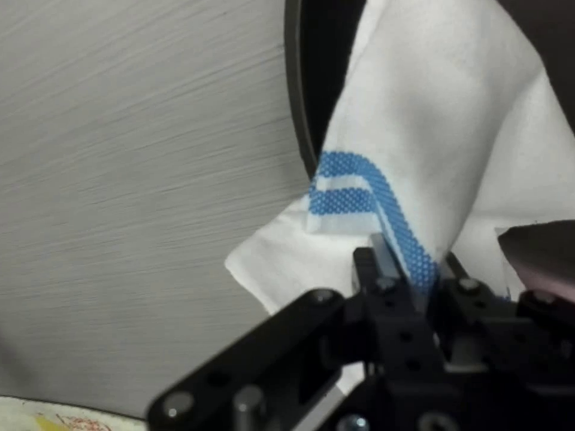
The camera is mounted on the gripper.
camera depth of pixel (x=38, y=248) (inches) ... 16
camera depth of pixel (x=331, y=381) (inches) ... 5
camera depth of pixel (x=341, y=260) (inches) ... 7
camera depth of pixel (x=457, y=194) (inches) ... 6
camera depth of pixel (x=432, y=284) (inches) ... 5
camera depth of pixel (x=315, y=149) (inches) ... 8
